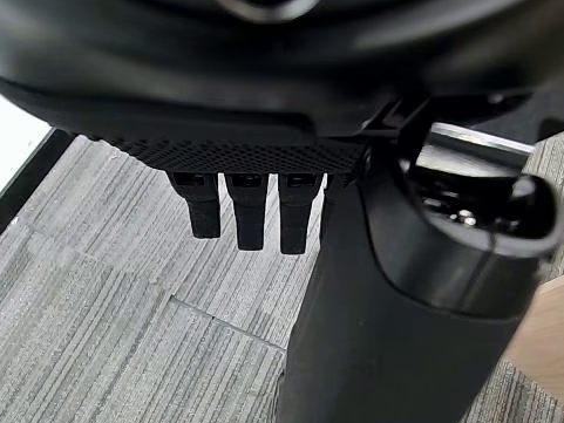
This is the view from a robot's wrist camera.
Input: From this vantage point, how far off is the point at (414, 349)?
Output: 6.6 cm
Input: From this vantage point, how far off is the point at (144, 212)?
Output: 60.9 cm
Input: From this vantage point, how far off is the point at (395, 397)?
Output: 7.2 cm
